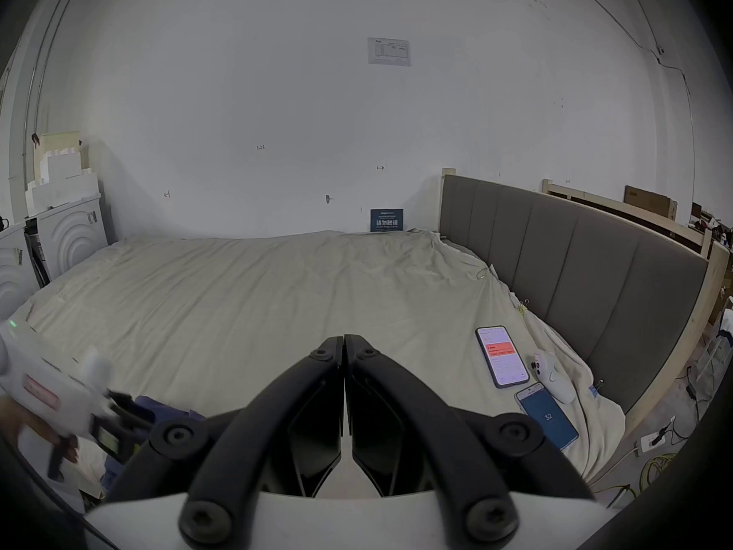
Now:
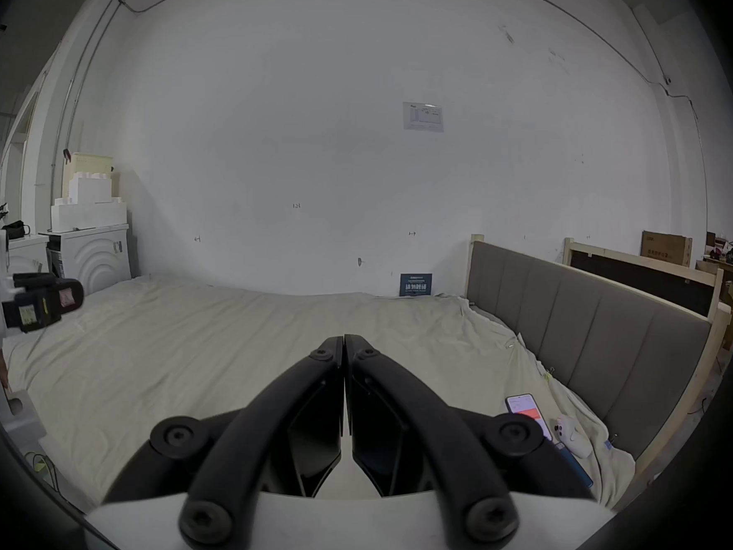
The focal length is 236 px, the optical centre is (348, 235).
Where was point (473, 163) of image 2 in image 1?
[442, 97]
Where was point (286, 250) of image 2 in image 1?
[252, 193]
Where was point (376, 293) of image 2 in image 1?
[345, 230]
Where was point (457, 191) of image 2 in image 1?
[426, 124]
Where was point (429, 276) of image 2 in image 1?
[401, 211]
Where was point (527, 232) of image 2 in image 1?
[502, 170]
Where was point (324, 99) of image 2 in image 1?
[285, 40]
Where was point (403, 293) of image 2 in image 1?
[374, 229]
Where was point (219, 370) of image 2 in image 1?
[183, 313]
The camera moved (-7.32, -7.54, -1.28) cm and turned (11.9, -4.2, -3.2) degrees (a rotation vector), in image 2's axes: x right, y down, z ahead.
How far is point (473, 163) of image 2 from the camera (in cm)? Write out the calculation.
In image 1: (442, 97)
Lens distortion: too large to triangulate
Depth ≈ 115.6 cm
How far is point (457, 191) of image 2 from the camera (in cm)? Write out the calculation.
In image 1: (426, 124)
Lens distortion: too large to triangulate
Depth ≈ 117.6 cm
